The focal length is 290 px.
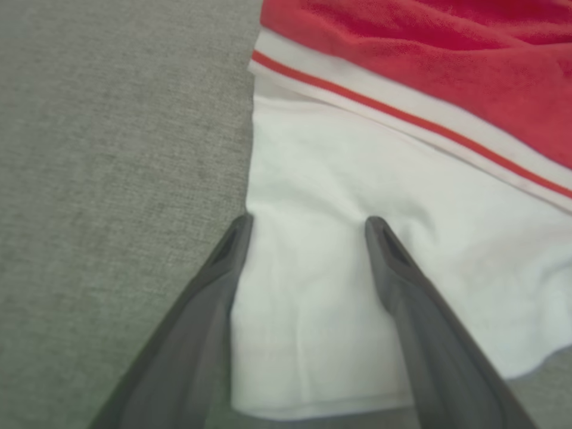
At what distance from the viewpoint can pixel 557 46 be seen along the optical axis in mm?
118

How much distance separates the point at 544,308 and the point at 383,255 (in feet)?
0.215

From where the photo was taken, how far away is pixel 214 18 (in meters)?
0.154

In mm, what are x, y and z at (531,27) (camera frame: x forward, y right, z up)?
(128, 124, 95)

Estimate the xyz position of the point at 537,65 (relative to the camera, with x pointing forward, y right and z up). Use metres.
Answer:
(0.112, 0.110, 0.066)

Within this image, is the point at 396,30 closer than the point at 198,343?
No

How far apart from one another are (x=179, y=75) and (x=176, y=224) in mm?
72

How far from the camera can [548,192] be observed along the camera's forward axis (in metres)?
0.104

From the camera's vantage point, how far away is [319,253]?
0.100 m

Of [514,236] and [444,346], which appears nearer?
[444,346]

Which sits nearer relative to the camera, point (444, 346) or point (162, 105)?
point (444, 346)

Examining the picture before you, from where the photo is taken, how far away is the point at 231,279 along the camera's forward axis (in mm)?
80

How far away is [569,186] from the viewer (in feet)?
0.339

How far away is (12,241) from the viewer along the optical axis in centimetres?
9.5

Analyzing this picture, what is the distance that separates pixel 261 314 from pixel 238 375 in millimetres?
17

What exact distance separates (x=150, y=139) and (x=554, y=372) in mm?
164

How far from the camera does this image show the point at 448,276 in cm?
9.4

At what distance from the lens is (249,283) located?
0.093 metres

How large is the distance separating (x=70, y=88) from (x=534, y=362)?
0.200 metres

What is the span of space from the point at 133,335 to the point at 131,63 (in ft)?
0.371

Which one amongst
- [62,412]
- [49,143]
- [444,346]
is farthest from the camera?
[49,143]

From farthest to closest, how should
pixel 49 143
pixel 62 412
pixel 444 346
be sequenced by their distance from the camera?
pixel 49 143, pixel 62 412, pixel 444 346

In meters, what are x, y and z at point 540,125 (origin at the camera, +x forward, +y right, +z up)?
(0.112, 0.110, 0.039)
